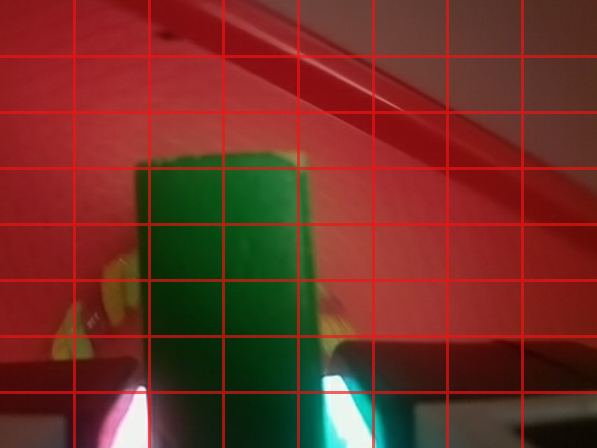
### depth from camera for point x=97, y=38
about 0.150 m

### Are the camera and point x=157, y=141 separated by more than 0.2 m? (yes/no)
no

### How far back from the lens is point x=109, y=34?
about 0.151 m

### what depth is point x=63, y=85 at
about 0.148 m

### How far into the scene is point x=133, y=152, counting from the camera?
about 0.156 m

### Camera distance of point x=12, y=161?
about 0.144 m

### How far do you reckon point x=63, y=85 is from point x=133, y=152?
about 0.034 m

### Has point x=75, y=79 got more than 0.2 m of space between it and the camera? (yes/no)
no

